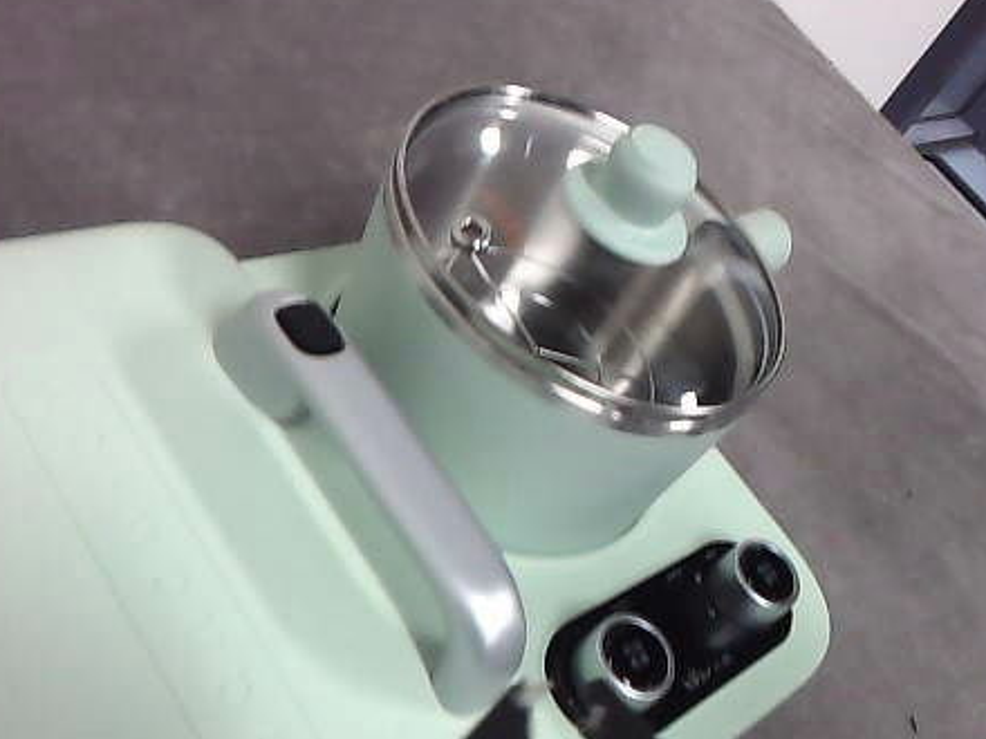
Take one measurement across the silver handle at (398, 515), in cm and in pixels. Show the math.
Real size ≈ 13.9 cm
Opposite edges: (256, 296), (507, 684)
Size in the image = √((507 - 256)² + (684 - 296)²) = 462 px
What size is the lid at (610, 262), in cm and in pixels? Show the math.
Real size ≈ 15.4 cm
Opposite edges: (400, 152), (780, 352)
Size in the image = √((780 - 400)² + (352 - 152)²) = 429 px
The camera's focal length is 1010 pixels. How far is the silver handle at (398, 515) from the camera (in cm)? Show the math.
Depth = focal length · real size / size in the image = 1010 · 13.9 / 462 = 30.4 cm
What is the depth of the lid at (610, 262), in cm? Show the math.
Depth = focal length · real size / size in the image = 1010 · 15.4 / 429 = 36.3 cm
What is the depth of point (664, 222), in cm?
35.0
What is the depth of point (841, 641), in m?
0.519
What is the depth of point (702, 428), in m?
0.346
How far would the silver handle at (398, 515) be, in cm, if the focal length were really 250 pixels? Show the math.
Depth = focal length · real size / size in the image = 250 · 13.9 / 462 = 7.5 cm
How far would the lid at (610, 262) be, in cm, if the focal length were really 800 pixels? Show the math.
Depth = focal length · real size / size in the image = 800 · 15.4 / 429 = 28.7 cm
